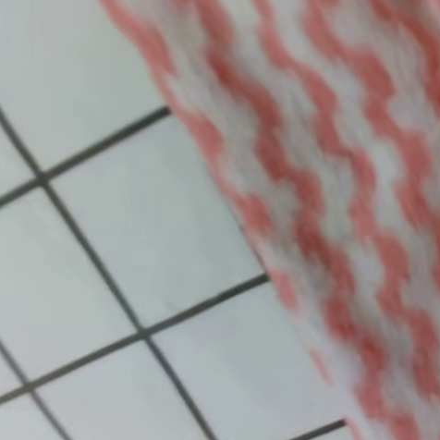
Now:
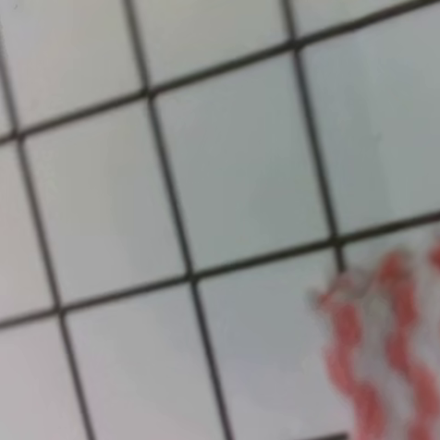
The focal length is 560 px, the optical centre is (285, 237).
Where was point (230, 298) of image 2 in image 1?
out of view
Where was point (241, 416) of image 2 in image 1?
out of view
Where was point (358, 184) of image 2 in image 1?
out of view
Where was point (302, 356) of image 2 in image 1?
out of view
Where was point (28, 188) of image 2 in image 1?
out of view
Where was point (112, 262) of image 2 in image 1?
out of view
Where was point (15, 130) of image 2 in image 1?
out of view
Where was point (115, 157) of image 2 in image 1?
out of view
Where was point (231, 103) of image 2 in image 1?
out of view
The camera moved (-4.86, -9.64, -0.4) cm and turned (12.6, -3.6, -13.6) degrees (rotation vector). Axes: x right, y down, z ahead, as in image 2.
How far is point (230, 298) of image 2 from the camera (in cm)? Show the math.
Same point in image 1: out of view, so can't triangulate
Depth by eye: about 14.7 cm
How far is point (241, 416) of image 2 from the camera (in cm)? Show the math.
Same point in image 1: out of view, so can't triangulate
Depth by eye: about 14.9 cm
